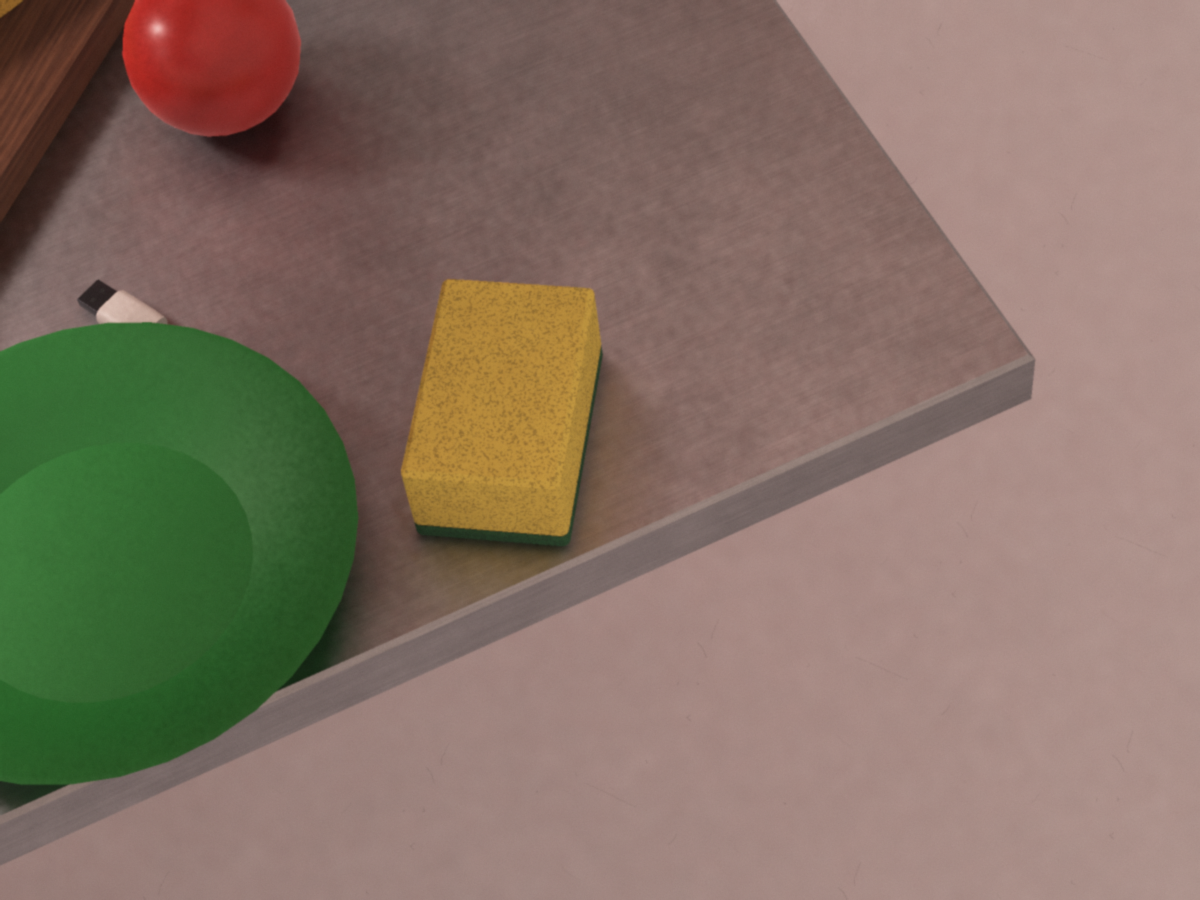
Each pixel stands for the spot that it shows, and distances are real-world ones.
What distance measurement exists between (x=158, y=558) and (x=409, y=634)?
0.321 feet

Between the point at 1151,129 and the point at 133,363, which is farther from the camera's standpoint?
the point at 1151,129

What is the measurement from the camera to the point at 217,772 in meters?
1.602

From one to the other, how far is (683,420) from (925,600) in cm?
72.6

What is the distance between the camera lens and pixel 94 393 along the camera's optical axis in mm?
947

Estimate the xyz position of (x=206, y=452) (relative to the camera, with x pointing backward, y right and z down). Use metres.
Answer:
(-0.936, -0.145, 0.001)

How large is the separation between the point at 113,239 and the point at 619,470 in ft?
0.765

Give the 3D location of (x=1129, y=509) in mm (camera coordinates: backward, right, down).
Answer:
(-1653, 345, 39)

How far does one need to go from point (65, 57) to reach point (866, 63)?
3.124 ft

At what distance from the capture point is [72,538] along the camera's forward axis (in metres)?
0.921

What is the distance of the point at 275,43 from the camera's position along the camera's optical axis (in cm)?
99.0

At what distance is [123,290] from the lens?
97.9cm

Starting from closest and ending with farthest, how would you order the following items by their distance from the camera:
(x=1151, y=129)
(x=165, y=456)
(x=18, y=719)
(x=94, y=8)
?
(x=18, y=719)
(x=165, y=456)
(x=94, y=8)
(x=1151, y=129)

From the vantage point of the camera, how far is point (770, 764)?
1573 millimetres

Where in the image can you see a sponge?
[504,412]

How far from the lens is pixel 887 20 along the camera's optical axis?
190.5 cm

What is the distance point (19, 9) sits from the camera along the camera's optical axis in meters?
1.053

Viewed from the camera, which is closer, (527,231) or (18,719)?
(18,719)
